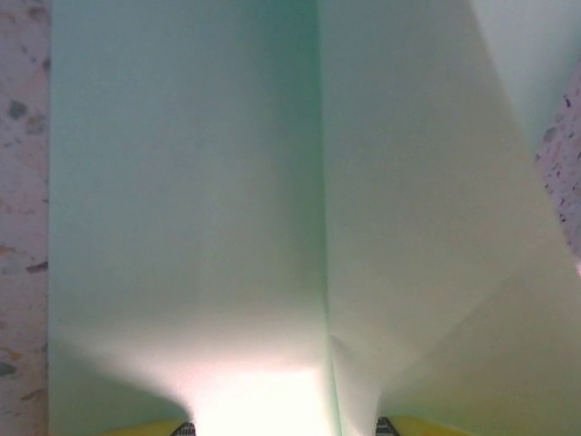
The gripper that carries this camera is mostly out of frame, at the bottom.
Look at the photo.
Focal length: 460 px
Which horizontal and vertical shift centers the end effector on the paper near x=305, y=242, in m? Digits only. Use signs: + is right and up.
(+0.004, +0.039)
